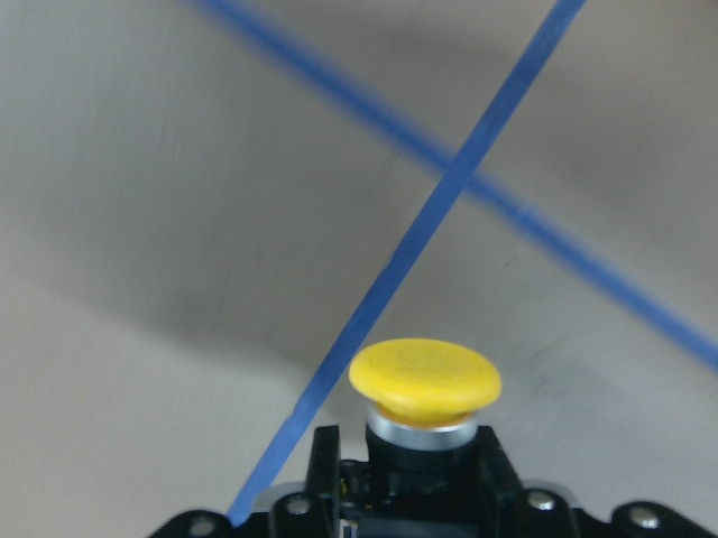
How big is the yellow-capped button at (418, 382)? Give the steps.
Physical size ≈ 3.8 cm
Edge pixels: (351, 382), (500, 382)
Apparent size = 500 - 351 = 149 px
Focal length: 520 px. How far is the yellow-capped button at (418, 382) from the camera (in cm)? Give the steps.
Depth = focal length * physical size / apparent size = 520 * 3.8 / 149 = 13.3 cm
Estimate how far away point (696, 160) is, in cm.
22.3
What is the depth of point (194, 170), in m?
0.210
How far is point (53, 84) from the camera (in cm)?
20.2
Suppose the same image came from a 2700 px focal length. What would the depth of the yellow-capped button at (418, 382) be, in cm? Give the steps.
Depth = focal length * physical size / apparent size = 2700 * 3.8 / 149 = 68.9 cm
